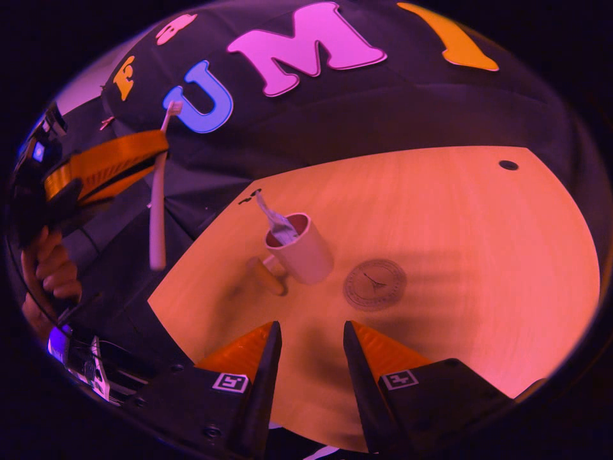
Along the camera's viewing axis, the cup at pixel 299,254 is 0.282 m out.
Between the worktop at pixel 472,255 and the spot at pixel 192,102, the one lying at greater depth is the spot at pixel 192,102.
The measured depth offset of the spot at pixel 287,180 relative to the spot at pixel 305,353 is 0.547 m.
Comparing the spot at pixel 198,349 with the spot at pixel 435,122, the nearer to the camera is the spot at pixel 198,349.
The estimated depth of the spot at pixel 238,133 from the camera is 0.645 m.
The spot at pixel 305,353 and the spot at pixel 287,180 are 0.685 m apart.
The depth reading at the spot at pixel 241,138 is 0.662 m.
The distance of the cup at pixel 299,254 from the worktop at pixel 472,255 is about 0.257 m.
